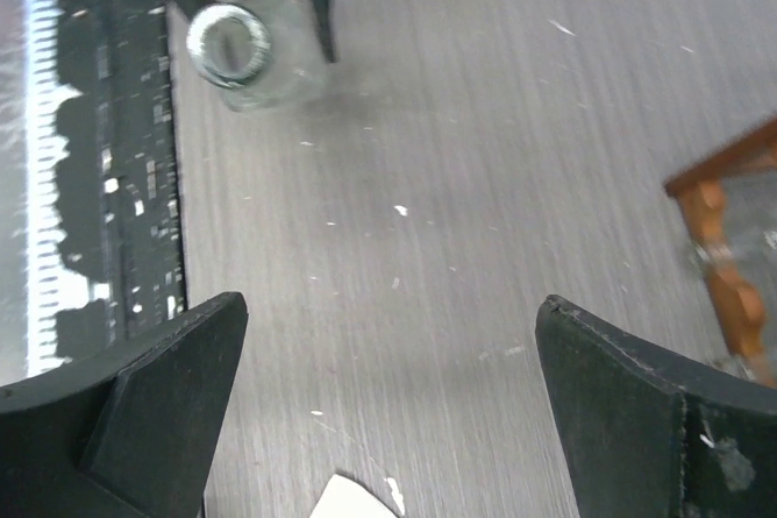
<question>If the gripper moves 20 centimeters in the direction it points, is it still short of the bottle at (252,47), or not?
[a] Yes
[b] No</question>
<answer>[b]</answer>
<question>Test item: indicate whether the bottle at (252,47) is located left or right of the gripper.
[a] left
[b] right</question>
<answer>[a]</answer>
